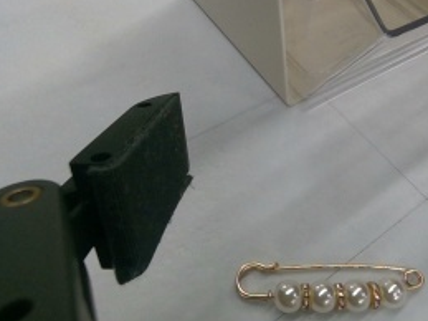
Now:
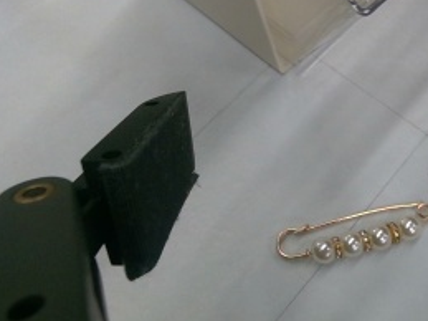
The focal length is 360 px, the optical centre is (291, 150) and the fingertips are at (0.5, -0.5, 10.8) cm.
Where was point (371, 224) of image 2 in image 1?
[349, 278]
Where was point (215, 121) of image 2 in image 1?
[207, 134]
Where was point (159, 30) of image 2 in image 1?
[178, 40]
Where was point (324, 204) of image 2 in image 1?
[302, 246]
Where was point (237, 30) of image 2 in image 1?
[254, 55]
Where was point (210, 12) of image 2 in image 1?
[233, 35]
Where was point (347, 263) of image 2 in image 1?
[313, 320]
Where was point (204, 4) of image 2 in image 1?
[228, 25]
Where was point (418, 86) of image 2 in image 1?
[424, 150]
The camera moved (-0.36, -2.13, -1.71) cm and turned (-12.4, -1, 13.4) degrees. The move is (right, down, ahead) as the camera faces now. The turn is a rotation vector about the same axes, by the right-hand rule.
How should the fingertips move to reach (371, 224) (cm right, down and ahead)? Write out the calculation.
In image 1: (349, 278)
Lens distortion: small
With the camera's turn undone = (349, 278) rotated by (12.4, 1, -13.4) degrees = (371, 180)
Shift in y = 180 − 224 = -44 px
Pixels from centre = 180 − 150 = 30 px
Depth = (focal length × move down − pixels from centre × move ahead) / shift = (360 × (-2.13) − 30 × (-1.71)) / (-44) = (-766.8 − (-51.3)) / (-44) = -715.5 / (-44) = 16.3 cm
Right of the camera = (x − centre x) × depth / focal length = (371 − 291) × 16.3 / 360 = 3.6 cm
Down from the camera = (y − centre y) × depth / focal length = (224 − 150) × 16.3 / 360 = 3.4 cm
From the fingertips = (right, down, depth) − fingertips = (3.6, 3.4, 16.3) − (0.5, -0.5, 10.8) = (3.1, 3.9, 5.5) cm
Between the fingers? no
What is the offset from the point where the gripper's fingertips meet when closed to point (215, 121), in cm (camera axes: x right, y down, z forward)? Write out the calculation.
In image 1: (207, 134)
Lens distortion: small
With the camera's turn undone = (207, 134) rotated by (12.4, 1, -13.4) degrees = (201, 75)
Shift in y = 75 − 121 = -46 px
Pixels from centre = 75 − 150 = -75 px
Depth = (focal length × move down − pixels from centre × move ahead) / shift = (360 × (-2.13) − (-75) × (-1.71)) / (-46) = (-766.8 − 128.25) / (-46) = -895.05 / (-46) = 19.5 cm
Right of the camera = (x − centre x) × depth / focal length = (215 − 291) × 19.5 / 360 = -4.1 cm
Down from the camera = (y − centre y) × depth / focal length = (121 − 150) × 19.5 / 360 = -1.6 cm
From the fingertips = (right, down, depth) − fingertips = (-4.1, -1.6, 19.5) − (0.5, -0.5, 10.8) = (-4.6, -1.1, 8.7) cm
Between the fingers? no
